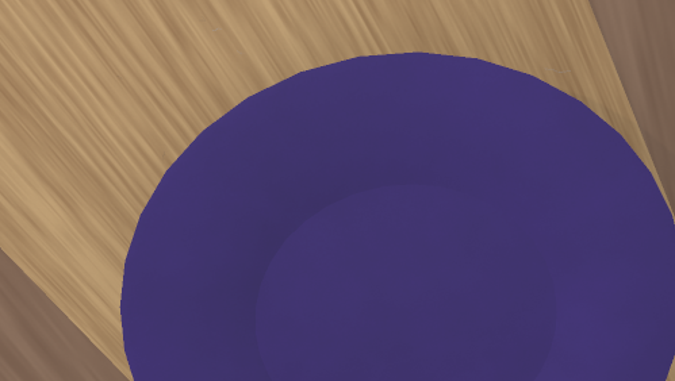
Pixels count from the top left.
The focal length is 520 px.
the plate located at (402, 299) distance from lens ... 0.203 m
Euclidean the plate located at (402, 299)–the spot at pixel (83, 52) ... 0.141 m
foreground pick, the spot at pixel (68, 206) vs the spot at pixel (379, 112) ... The spot at pixel (379, 112)
estimated 3D distance, the spot at pixel (172, 226) to the spot at pixel (68, 206) ... 0.045 m
the spot at pixel (83, 52) camera range ... 0.188 m
lens-to-spot at pixel (172, 226) distance ... 0.188 m
